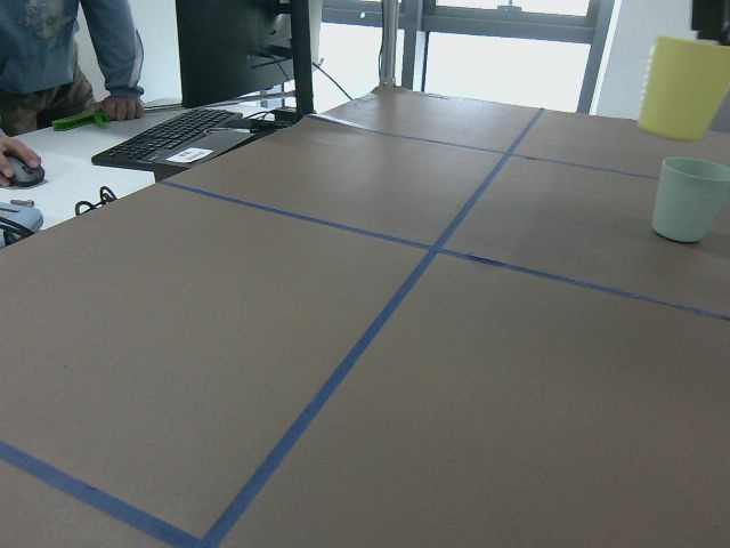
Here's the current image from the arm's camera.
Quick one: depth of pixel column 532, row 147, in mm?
916mm.
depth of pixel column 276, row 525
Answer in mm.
293mm.
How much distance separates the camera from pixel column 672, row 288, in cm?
52.8cm.
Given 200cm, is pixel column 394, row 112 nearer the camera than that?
Yes.
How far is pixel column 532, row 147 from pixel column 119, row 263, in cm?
69.2cm.
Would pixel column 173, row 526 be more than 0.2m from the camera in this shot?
Yes.
